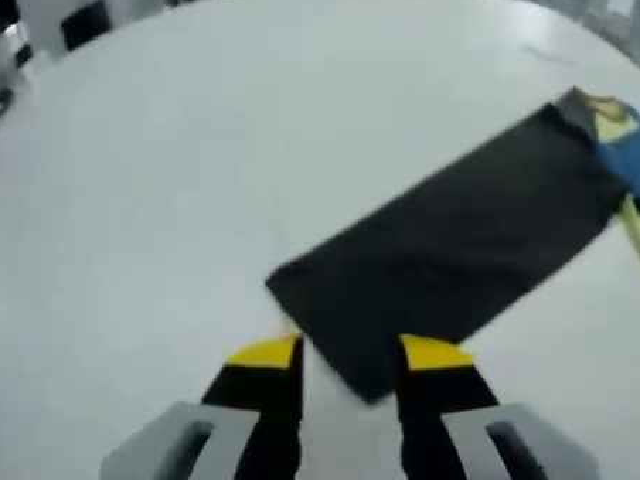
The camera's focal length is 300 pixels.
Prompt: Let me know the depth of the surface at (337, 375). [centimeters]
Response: Approximately 13.5 cm

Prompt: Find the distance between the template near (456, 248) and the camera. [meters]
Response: Approximately 0.164 m

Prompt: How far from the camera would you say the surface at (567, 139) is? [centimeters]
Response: Approximately 21.2 cm

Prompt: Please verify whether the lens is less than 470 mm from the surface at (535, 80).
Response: Yep

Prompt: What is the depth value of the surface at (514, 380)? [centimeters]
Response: Approximately 12.1 cm

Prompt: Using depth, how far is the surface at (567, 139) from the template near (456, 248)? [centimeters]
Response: Approximately 19.9 cm

